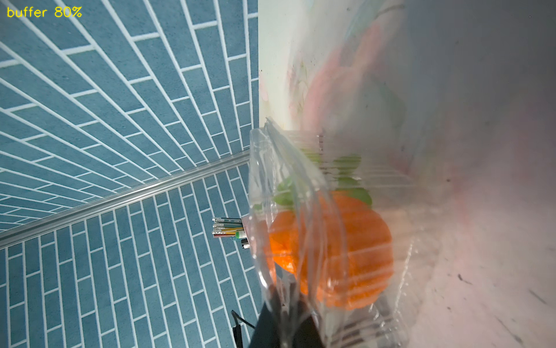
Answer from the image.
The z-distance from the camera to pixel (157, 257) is 60.1 centimetres.
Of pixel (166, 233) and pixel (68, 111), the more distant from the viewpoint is pixel (166, 233).
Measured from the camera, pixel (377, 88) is 11.5 centimetres away.
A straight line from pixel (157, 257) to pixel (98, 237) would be 19.5 centimetres long.
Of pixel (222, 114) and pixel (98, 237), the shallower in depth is pixel (222, 114).
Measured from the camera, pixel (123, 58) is 28.2 centimetres away.
